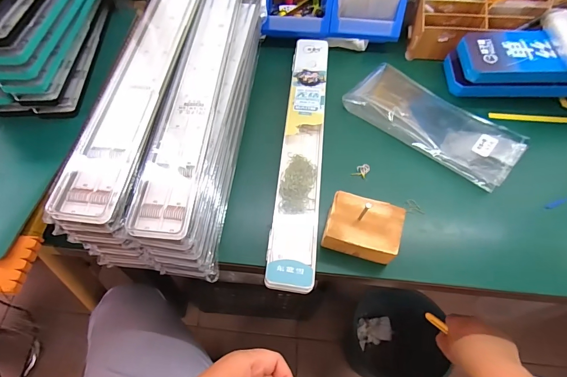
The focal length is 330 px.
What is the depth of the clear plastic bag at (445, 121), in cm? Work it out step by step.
Endpoints: (359, 82), (512, 169)
Physical size ≈ 27.1 cm
Size in pixels = √((512 - 359)² + (169 - 82)²) = 176 px
Distance = focal length × physical size / size in pixels = 330 × 27.1 / 176 = 50.8 cm
